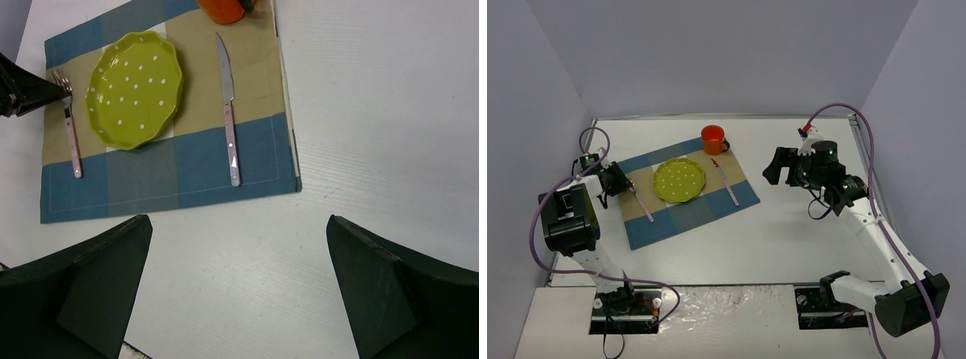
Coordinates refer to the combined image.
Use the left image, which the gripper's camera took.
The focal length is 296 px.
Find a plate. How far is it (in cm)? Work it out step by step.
Pixel: (133, 90)
Edges: (120, 149), (150, 31)
Size in the image = √((150 - 120)² + (149 - 31)²) = 122 px
Physical size ≈ 19.4 cm
Depth = focal length · physical size / size in the image = 296 · 19.4 / 122 = 47.1 cm
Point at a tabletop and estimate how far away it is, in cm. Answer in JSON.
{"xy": [374, 112], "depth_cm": 34.0}
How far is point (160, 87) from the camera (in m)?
0.458
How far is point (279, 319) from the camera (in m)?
0.355
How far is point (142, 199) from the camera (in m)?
0.455
